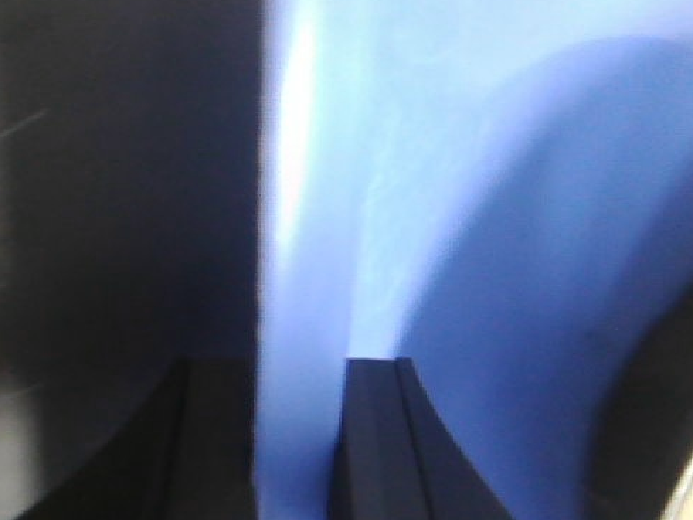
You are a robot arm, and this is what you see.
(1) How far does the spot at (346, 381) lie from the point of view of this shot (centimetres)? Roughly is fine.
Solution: Looks like 9 centimetres.
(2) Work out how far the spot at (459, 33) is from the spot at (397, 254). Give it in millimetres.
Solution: It's about 55 millimetres.
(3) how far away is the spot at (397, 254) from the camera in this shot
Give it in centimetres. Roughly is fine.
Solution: About 18 centimetres from the camera.
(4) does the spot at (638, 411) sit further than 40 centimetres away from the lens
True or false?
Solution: false
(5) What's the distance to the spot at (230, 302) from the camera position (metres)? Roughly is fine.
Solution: It's roughly 0.16 metres from the lens.
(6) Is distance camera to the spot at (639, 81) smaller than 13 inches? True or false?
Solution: true
